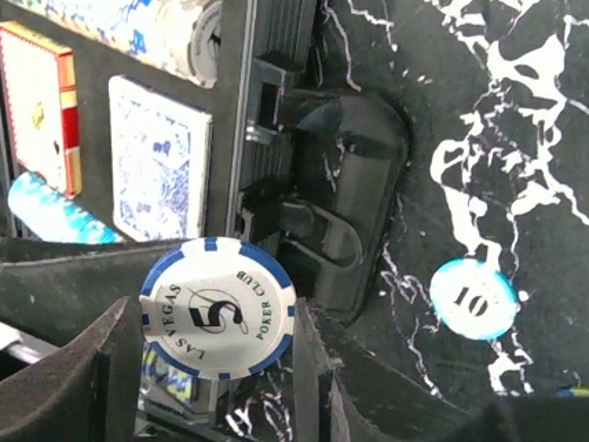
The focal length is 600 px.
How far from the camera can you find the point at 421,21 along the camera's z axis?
0.818ft

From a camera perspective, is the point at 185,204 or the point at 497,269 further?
the point at 185,204

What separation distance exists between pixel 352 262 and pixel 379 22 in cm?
10.7

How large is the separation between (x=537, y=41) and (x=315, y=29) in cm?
9.9

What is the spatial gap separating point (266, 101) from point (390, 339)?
146 millimetres

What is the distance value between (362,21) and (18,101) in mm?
221

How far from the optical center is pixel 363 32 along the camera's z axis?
0.266m

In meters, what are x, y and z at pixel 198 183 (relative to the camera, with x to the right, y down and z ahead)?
(-0.046, -0.018, 0.282)

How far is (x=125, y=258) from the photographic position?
0.184 metres

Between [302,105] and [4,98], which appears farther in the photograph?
[4,98]

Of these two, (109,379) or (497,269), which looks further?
(497,269)

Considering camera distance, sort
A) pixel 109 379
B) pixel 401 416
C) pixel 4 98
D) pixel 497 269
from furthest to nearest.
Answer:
pixel 4 98 → pixel 497 269 → pixel 109 379 → pixel 401 416

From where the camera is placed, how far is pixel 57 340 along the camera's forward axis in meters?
0.199

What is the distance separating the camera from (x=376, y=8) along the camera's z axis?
0.259m

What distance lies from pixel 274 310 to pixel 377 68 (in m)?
0.155

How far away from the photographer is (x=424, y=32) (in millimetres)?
250

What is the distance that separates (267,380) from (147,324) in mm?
265

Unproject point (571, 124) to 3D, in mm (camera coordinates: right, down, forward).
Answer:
(101, -35, 228)

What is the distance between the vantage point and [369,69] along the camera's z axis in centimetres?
27.2

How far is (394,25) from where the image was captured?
0.257m

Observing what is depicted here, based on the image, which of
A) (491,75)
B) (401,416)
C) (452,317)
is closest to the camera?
(401,416)

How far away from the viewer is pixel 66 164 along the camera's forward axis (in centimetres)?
35.0

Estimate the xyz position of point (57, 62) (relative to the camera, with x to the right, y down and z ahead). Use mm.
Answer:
(-129, -86, 316)
